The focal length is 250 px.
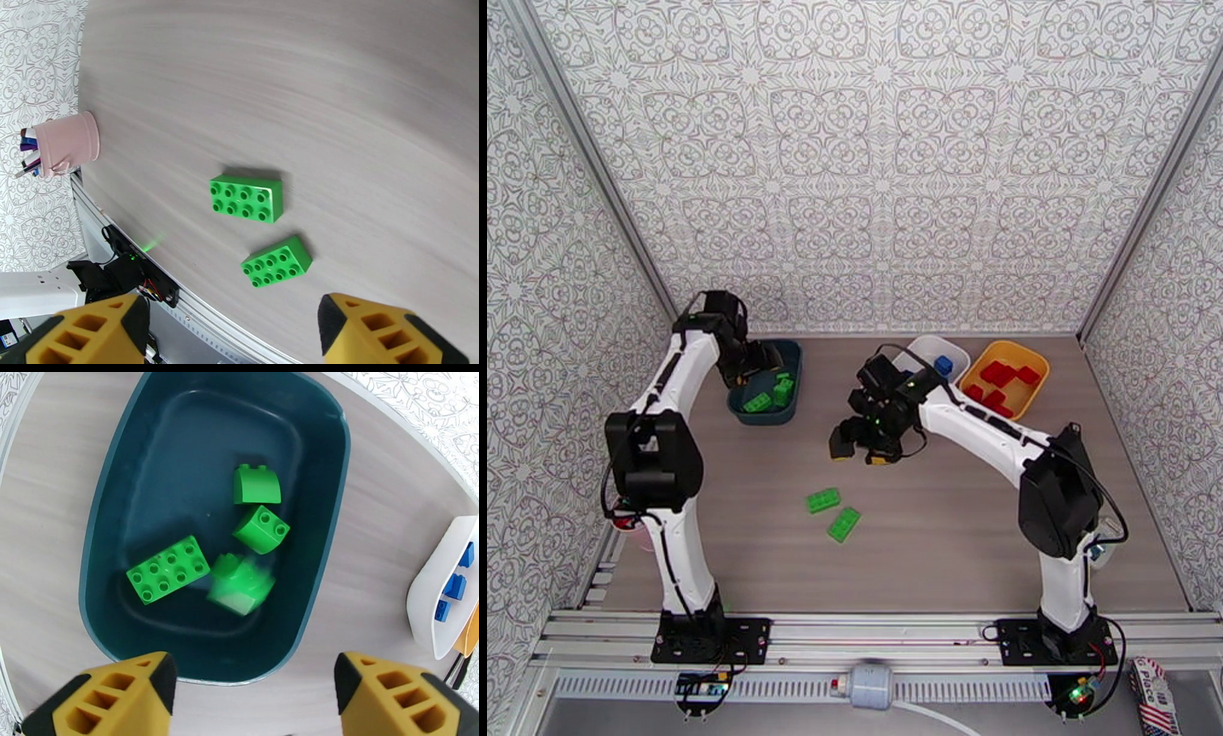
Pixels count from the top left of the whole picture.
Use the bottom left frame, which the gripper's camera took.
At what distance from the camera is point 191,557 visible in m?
0.191

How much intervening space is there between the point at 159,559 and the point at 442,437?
0.436 m

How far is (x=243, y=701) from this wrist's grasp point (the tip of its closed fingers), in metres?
0.204

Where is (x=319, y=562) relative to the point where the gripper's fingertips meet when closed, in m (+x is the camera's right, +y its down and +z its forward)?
(0.049, -0.038, 0.087)

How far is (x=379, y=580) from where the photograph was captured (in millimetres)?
281

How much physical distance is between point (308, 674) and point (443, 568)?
0.750 feet

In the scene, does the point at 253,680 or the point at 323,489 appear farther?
the point at 323,489

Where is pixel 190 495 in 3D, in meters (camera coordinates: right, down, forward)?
(-0.048, -0.044, 0.203)

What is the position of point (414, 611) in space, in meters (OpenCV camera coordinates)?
(0.230, 0.087, 0.279)

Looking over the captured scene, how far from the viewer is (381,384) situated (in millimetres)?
237

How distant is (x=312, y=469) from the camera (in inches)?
8.21

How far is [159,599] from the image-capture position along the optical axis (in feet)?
0.676

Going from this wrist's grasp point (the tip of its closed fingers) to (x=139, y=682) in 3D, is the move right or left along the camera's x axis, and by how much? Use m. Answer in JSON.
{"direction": "left", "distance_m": 0.036}

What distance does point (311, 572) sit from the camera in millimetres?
183

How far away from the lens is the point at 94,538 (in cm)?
13.3

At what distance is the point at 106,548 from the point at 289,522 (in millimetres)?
155

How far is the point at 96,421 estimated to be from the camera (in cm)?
17.0

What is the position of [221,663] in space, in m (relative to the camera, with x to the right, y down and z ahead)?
(-0.022, 0.093, 0.186)

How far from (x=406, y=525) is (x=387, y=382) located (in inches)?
7.70

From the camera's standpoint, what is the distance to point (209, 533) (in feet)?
0.695

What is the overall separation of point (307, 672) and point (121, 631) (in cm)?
21.4

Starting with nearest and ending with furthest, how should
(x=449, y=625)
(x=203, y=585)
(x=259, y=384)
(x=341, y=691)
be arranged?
(x=341, y=691) → (x=259, y=384) → (x=203, y=585) → (x=449, y=625)

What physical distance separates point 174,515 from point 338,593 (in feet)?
0.617

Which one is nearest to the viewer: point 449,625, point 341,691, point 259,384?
point 341,691

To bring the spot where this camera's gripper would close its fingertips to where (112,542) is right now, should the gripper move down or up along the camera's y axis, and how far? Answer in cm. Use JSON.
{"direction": "up", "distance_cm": 5.3}

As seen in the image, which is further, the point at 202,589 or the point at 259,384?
the point at 202,589

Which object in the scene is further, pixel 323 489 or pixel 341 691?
pixel 323 489
